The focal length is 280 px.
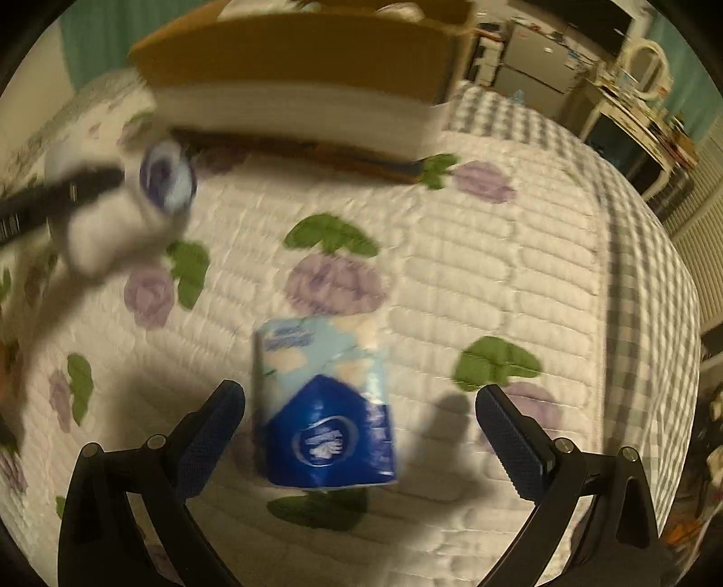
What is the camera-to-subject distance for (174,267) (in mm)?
144

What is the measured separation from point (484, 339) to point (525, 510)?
0.315 ft

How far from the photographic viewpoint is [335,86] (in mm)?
108

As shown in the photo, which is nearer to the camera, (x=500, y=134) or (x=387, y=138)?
(x=387, y=138)

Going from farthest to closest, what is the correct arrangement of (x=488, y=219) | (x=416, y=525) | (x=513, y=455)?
(x=488, y=219)
(x=416, y=525)
(x=513, y=455)

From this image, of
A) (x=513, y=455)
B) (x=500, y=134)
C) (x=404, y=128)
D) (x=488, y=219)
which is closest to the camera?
(x=513, y=455)

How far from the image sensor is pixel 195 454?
0.063m

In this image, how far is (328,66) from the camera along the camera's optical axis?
9.6 centimetres

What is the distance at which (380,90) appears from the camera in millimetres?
106

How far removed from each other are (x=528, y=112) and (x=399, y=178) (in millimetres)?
205

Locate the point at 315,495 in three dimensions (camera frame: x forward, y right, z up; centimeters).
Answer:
(10.4, -2.1, -8.8)

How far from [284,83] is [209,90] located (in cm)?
5.6

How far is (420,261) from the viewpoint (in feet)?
0.493

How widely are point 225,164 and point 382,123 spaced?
0.419ft

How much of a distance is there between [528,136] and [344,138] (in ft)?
0.591

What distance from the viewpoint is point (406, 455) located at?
11.1cm

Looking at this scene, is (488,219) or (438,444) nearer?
(438,444)

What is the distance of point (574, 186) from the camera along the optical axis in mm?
162

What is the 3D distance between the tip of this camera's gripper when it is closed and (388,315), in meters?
0.035

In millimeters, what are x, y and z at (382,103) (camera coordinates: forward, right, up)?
(113, 11, 99)

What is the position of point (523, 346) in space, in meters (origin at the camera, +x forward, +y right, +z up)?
(0.130, 0.086, -0.023)

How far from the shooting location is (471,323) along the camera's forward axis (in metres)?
0.136

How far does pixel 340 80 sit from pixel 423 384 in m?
0.154

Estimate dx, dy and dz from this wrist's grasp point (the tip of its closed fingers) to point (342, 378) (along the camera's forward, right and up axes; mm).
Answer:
(-19, -9, 6)

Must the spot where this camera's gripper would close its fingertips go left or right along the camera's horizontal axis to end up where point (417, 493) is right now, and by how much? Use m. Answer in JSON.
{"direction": "right", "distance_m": 0.024}

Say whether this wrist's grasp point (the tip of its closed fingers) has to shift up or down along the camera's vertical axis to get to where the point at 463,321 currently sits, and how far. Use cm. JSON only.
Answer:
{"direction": "up", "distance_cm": 2.7}
